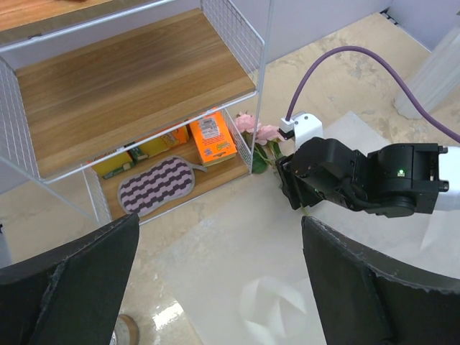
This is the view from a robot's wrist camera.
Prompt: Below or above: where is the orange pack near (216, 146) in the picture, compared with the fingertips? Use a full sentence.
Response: The orange pack near (216, 146) appears above the fingertips in the picture.

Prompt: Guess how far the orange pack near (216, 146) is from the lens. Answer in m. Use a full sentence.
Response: The distance between the camera and the orange pack near (216, 146) comes out to 0.560 m.

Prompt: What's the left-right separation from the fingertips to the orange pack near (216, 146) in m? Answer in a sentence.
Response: The horizontal offset in the image from the tool tip to the orange pack near (216, 146) is 0.025 m left.

